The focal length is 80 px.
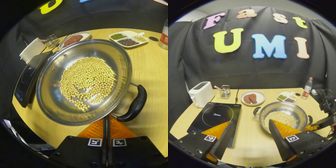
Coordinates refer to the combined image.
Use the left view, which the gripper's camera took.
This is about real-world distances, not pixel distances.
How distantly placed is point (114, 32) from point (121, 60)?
0.370 m

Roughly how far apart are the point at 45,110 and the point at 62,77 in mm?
132

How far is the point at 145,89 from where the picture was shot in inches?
6.25

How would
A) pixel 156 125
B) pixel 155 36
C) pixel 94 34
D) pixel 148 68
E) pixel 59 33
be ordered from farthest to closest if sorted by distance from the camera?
pixel 59 33
pixel 94 34
pixel 155 36
pixel 148 68
pixel 156 125

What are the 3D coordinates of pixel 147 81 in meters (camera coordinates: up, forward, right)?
(0.009, 0.166, 0.170)

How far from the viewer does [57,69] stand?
27.3 cm

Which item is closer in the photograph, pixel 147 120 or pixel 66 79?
pixel 147 120

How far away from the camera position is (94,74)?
21.9cm

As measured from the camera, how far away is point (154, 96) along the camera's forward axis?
13.9 cm

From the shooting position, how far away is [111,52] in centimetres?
19.0

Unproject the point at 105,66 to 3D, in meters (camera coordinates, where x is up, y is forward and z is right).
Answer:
(0.057, 0.212, 0.059)

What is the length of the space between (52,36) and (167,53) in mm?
740

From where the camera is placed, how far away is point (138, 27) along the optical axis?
0.299 meters

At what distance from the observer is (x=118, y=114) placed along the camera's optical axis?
0.162 m

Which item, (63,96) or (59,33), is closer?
(63,96)

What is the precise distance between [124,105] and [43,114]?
0.935 feet

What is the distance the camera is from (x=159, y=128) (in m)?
0.094
